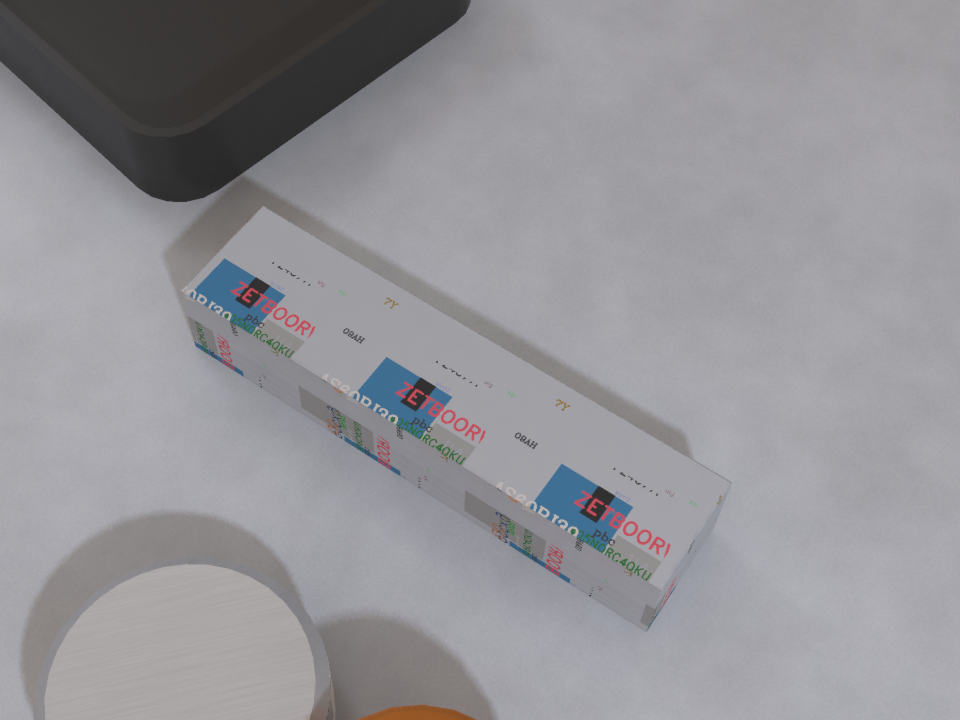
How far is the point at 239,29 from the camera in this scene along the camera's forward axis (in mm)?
586

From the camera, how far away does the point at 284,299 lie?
47.7 centimetres

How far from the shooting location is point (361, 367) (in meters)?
0.46

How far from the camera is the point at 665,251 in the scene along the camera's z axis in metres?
0.54

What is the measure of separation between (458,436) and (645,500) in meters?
0.06

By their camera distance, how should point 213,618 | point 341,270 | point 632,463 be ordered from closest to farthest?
point 213,618, point 632,463, point 341,270

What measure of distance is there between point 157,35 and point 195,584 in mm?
258

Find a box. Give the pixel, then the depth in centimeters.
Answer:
(457, 415), 45.6 centimeters

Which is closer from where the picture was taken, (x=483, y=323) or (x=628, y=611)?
(x=628, y=611)

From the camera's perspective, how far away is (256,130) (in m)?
0.54

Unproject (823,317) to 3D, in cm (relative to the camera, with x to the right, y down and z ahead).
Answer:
(12.6, -1.6, 52.4)

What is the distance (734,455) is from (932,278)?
11.2cm

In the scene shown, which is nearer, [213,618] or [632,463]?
[213,618]

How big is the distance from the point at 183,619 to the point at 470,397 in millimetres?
113

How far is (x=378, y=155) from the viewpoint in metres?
0.56

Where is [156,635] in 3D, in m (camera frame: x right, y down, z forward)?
(-0.095, 0.081, 0.417)

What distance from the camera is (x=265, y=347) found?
47.1 centimetres

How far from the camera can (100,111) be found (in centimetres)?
52.2
